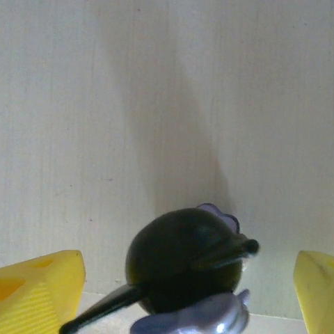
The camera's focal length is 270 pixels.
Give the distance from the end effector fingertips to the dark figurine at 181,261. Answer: The dark figurine at 181,261 is 2.2 cm away.
